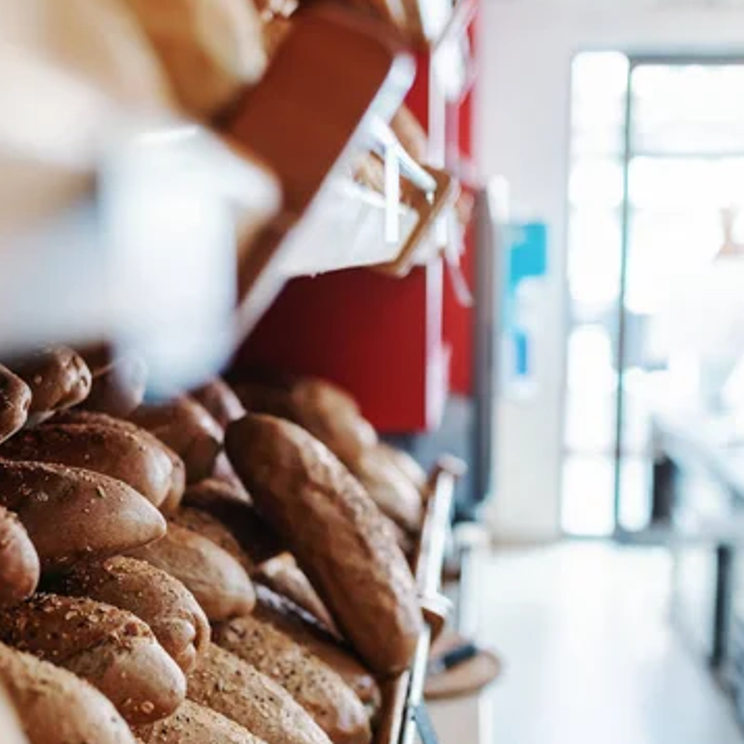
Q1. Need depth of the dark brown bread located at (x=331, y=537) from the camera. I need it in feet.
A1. About 6.3 feet.

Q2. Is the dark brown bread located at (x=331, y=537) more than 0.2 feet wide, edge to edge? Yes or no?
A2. yes

